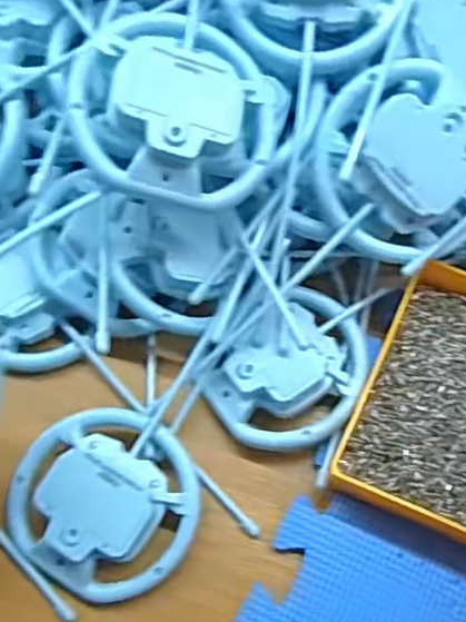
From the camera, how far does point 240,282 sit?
0.377 meters

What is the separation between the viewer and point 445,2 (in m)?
0.389

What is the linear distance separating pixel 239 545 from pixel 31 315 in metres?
0.184

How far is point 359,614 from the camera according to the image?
340mm

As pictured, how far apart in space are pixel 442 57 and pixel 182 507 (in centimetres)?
29.0

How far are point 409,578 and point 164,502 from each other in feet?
0.469

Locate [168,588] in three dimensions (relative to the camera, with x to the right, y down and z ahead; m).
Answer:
(-0.036, 0.156, 0.356)

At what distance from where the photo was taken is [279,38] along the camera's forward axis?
0.389 m

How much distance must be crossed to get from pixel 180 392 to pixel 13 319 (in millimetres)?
110

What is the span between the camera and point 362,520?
1.182 feet

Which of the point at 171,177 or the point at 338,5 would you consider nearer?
the point at 171,177

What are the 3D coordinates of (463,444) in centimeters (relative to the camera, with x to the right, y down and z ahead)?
(12.8, 7.4, 35.4)

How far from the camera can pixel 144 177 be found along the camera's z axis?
0.340 metres

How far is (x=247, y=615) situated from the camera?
1.117 ft

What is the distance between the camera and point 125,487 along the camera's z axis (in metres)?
0.348

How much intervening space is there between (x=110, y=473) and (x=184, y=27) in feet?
0.771

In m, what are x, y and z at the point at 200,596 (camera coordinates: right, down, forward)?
(-0.018, 0.160, 0.353)

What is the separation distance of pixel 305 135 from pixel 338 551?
231mm

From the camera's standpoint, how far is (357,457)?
14.09 inches

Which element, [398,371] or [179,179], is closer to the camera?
[179,179]
